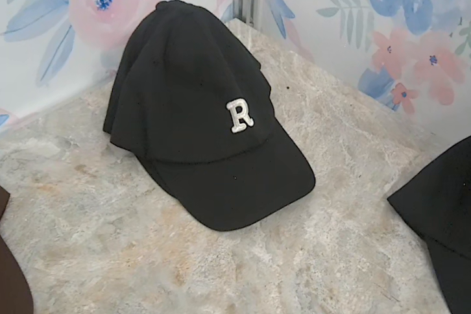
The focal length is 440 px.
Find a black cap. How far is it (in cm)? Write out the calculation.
Position in the image: (192, 116)
Edge pixels: (128, 43), (288, 204)
Apparent size = √((288 − 128)² + (204 − 43)²) = 227 px
Actual size ≈ 25.9 cm
Depth = focal length × actual size ÷ apparent size = 440 × 25.9 ÷ 227 = 50.2 cm
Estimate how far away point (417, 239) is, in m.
0.482
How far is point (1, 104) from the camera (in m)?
0.536
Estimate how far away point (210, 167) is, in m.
0.474
